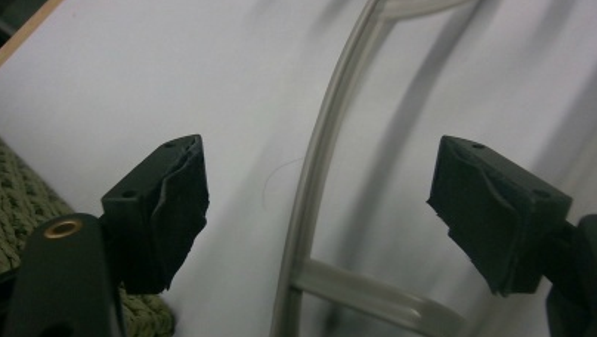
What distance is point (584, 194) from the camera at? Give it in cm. approximately 11.6 cm
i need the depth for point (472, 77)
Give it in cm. approximately 14.9 cm
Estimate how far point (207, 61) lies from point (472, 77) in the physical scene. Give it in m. approximately 0.160 m
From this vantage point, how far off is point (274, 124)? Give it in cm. approximately 17.4 cm
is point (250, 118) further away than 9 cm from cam yep
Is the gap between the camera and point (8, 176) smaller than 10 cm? nope
